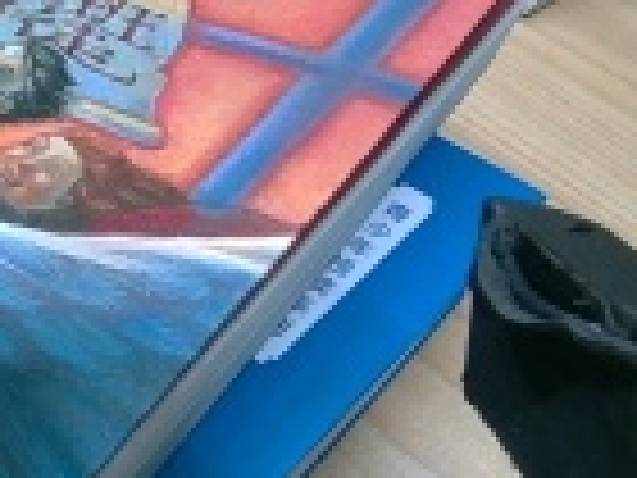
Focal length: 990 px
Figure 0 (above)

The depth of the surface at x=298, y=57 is 14.5 centimetres.
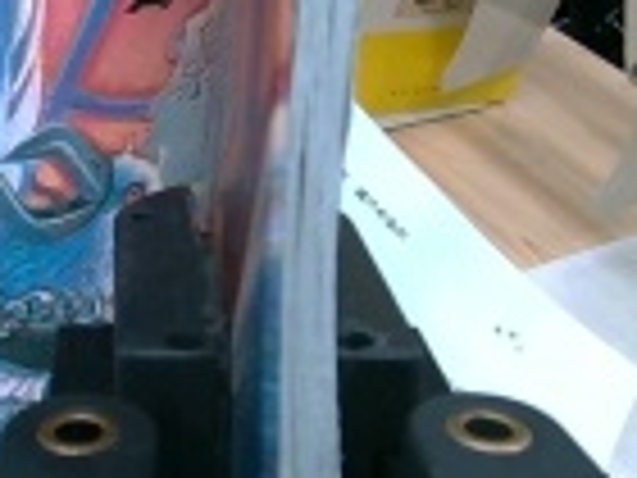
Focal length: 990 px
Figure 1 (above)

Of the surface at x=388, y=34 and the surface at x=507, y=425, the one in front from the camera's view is the surface at x=507, y=425.
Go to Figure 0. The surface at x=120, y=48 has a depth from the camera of 14.4 centimetres.
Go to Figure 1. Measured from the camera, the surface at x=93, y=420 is 7.1 centimetres away.
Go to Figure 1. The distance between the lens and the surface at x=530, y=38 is 44.4 centimetres.
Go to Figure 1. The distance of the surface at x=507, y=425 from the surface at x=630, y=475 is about 24.6 centimetres.
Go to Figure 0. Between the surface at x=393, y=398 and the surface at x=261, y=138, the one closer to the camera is the surface at x=261, y=138.
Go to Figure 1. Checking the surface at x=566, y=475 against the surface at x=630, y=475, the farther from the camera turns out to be the surface at x=630, y=475.
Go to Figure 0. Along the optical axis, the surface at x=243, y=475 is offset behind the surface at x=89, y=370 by 2.1 centimetres.
